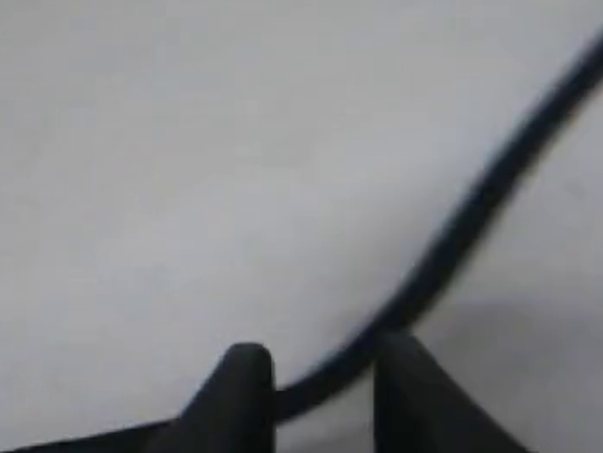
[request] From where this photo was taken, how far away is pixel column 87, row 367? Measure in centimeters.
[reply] about 18.1 cm
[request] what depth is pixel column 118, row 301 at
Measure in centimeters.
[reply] about 18.1 cm
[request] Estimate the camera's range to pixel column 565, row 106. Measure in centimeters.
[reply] about 16.7 cm
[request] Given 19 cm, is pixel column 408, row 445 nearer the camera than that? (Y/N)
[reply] Y
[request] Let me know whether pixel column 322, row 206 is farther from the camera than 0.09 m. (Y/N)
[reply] Y
